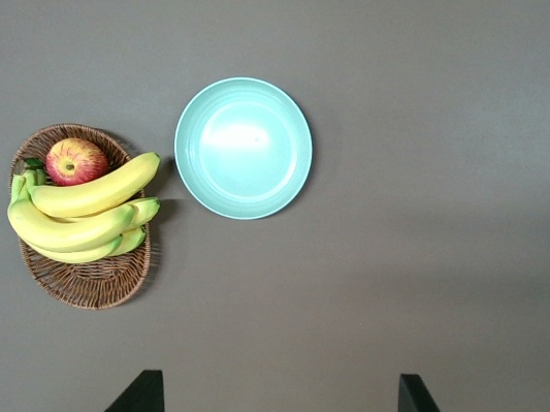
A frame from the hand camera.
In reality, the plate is 197 millimeters wide.
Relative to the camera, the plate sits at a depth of 588 millimeters.
